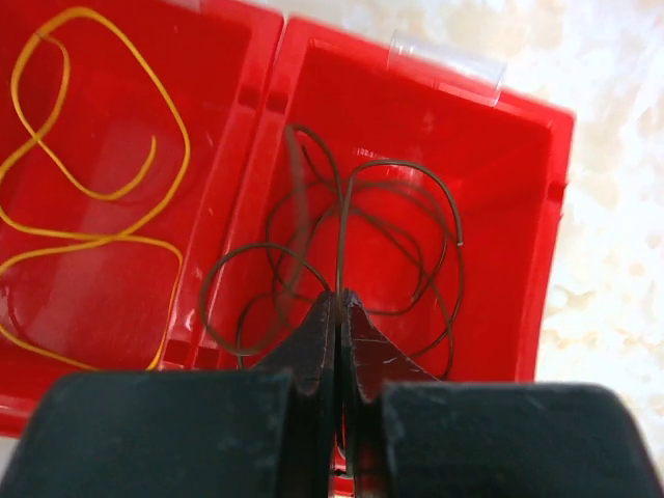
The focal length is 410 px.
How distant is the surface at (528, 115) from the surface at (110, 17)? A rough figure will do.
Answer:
Around 16 centimeters
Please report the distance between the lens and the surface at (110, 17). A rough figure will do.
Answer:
Around 15 centimeters
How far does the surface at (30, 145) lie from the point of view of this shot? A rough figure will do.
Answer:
Around 19 centimeters
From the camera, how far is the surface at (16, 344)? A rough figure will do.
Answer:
Around 19 centimeters
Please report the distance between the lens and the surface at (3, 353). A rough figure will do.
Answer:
Around 18 centimeters
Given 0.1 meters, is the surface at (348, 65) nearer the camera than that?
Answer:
No
